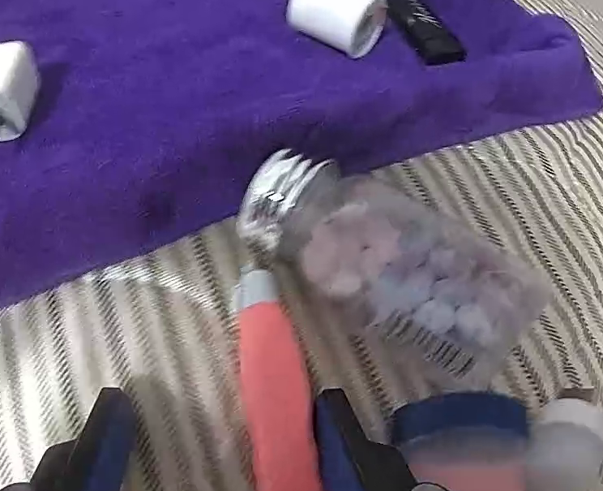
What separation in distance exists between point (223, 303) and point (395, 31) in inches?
6.22

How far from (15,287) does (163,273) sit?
4.4 centimetres

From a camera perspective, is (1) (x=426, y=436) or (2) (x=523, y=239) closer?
(1) (x=426, y=436)

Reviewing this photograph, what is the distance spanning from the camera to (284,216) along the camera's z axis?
130 millimetres

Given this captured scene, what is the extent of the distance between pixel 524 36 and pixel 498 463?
17.1 cm

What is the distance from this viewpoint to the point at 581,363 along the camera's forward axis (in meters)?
0.14

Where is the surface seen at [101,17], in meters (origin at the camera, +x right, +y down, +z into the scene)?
(-0.091, -0.111, 0.206)

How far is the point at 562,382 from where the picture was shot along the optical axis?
137 mm

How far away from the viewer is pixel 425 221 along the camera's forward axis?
4.72 inches

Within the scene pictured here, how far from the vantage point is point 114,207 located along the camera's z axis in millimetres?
123

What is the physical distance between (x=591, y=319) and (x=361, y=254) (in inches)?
3.69

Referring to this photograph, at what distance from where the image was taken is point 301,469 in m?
0.10

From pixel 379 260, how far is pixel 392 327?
0.02 meters

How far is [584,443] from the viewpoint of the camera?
105 mm

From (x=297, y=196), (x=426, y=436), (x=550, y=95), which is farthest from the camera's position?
(x=550, y=95)

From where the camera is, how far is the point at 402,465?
8.8 cm

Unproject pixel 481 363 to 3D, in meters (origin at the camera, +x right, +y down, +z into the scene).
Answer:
(0.047, 0.029, 0.118)

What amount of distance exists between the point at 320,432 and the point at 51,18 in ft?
0.73

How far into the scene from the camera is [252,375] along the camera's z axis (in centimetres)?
11.9

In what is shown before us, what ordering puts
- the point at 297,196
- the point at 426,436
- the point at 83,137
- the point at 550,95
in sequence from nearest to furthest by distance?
1. the point at 426,436
2. the point at 297,196
3. the point at 83,137
4. the point at 550,95

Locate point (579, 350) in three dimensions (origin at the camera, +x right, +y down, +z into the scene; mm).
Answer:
(93, 32, 144)

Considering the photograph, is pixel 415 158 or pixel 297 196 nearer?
pixel 297 196

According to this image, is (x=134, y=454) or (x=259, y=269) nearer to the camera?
(x=134, y=454)
